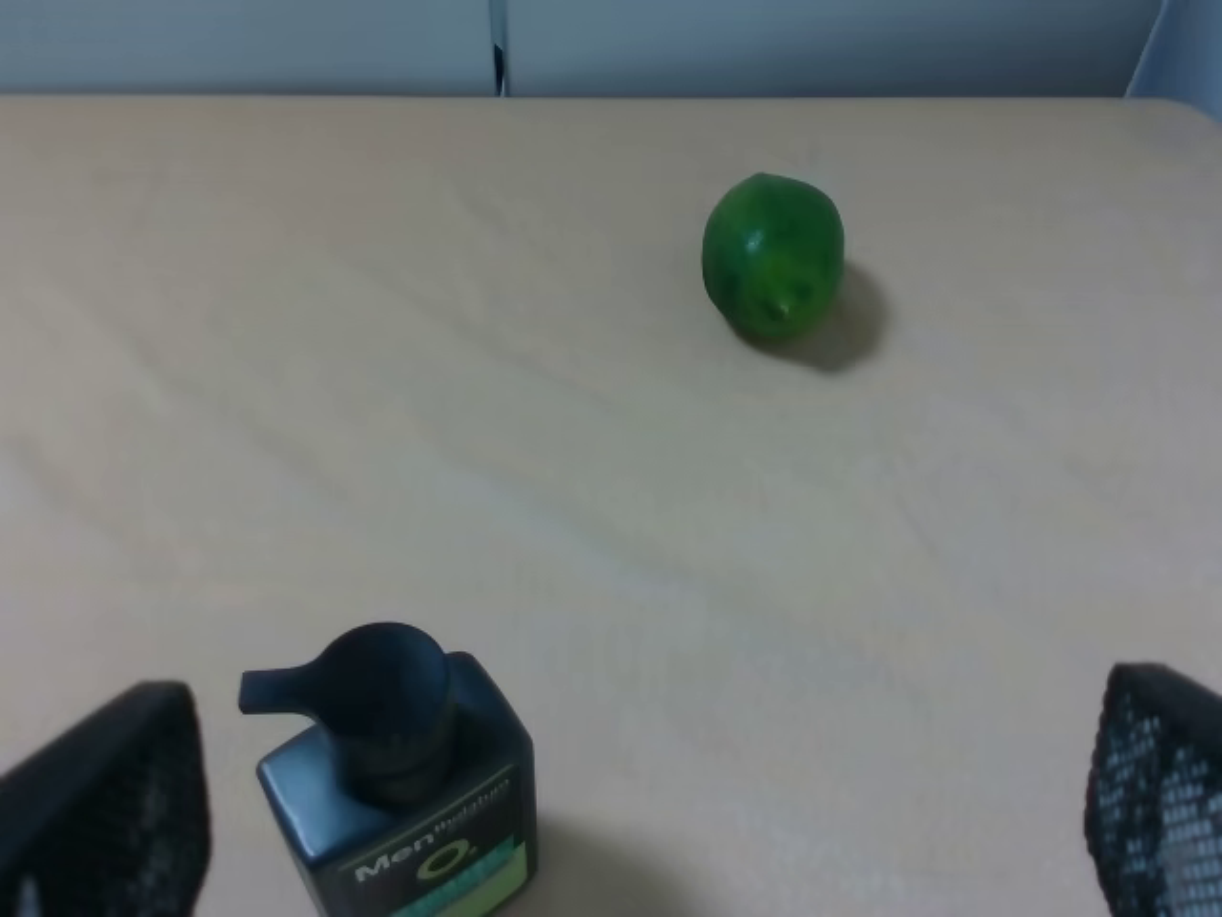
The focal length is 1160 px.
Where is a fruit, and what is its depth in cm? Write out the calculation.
Location: (774, 234)
Edge pixels: (772, 174), (772, 339)
Span in the image = 339 - 174 = 165 px
True span ≈ 7.3 cm
Depth = focal length × true span / span in the image = 1160 × 7.3 / 165 = 51.3 cm
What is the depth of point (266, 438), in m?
0.497
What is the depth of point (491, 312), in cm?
55.2
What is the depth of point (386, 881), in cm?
30.3
